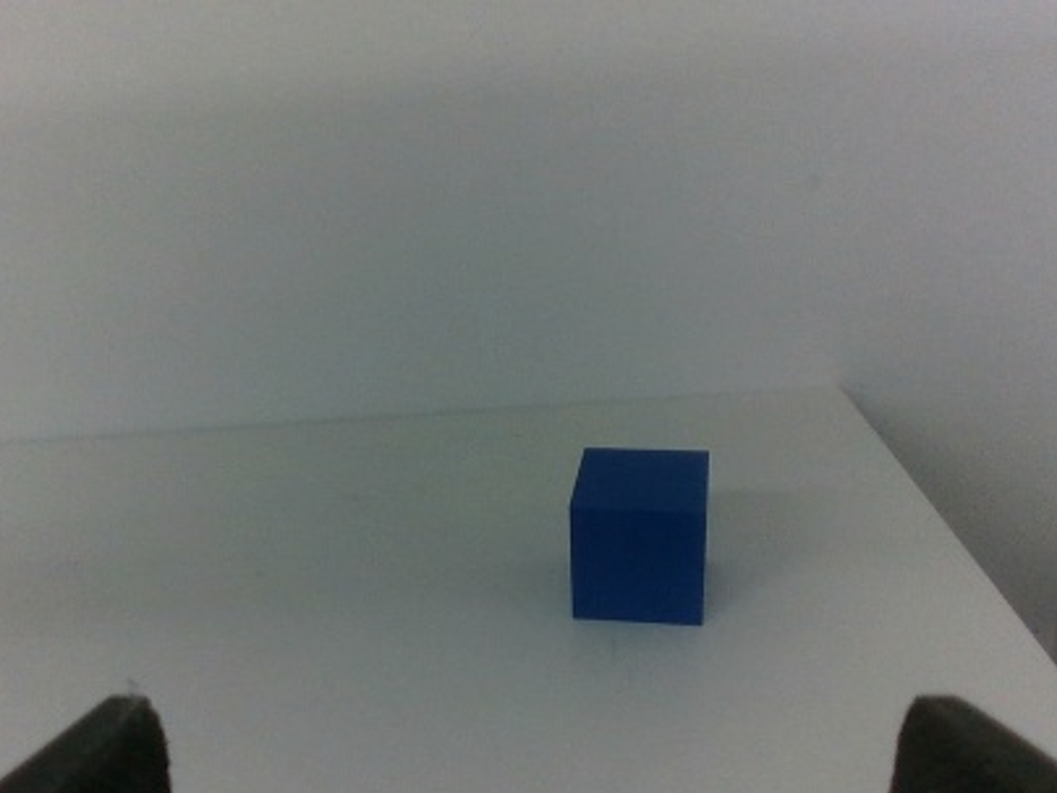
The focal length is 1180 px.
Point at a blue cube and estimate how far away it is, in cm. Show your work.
Pixel: (642, 535)
Edges: (635, 620), (640, 450)
Size in the image = √((640 - 635)² + (620 - 450)²) = 170 px
Actual size ≈ 6.8 cm
Depth = focal length × actual size / size in the image = 1180 × 6.8 / 170 = 47.2 cm
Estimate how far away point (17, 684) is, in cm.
45.4
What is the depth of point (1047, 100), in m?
0.587
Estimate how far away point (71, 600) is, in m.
0.508
